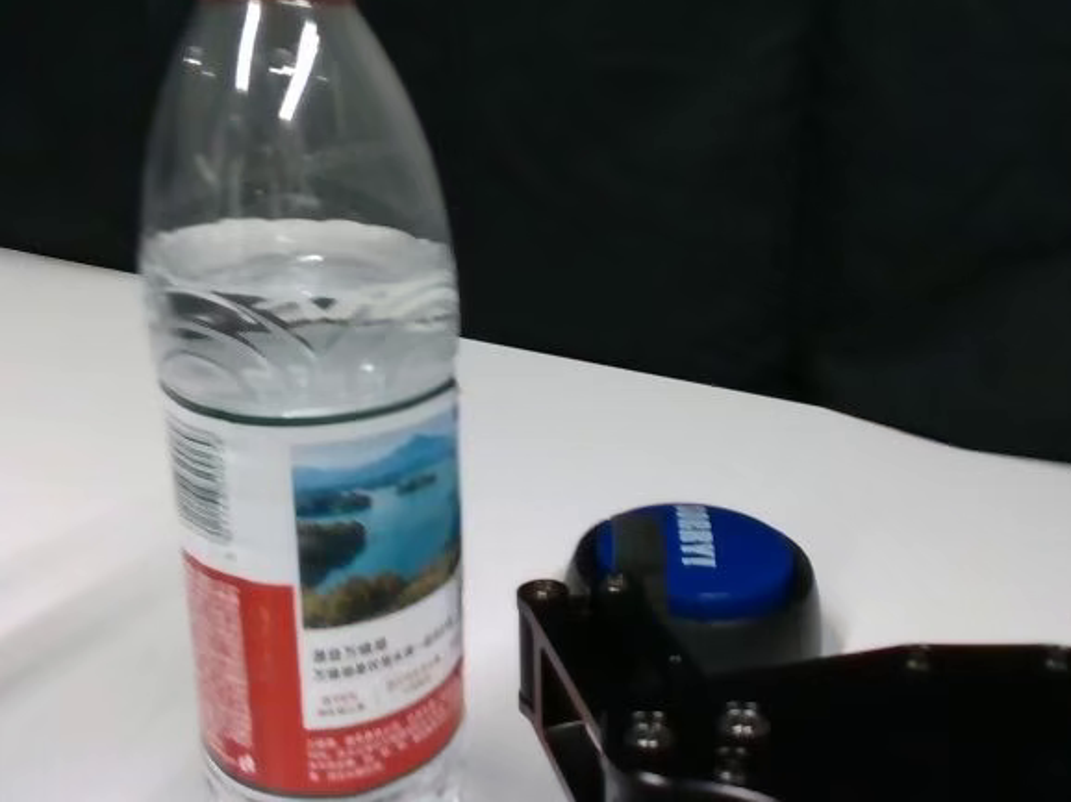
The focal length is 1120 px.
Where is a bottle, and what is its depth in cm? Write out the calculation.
Pixel: (299, 275)
Opposite edges: (153, 358), (453, 355)
Span in the image = √((453 - 153)² + (358 - 355)²) = 300 px
Actual span ≈ 5.8 cm
Depth = focal length × actual span / span in the image = 1120 × 5.8 / 300 = 21.7 cm
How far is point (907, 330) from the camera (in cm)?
55.4
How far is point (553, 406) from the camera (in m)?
0.576
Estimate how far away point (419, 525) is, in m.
0.235
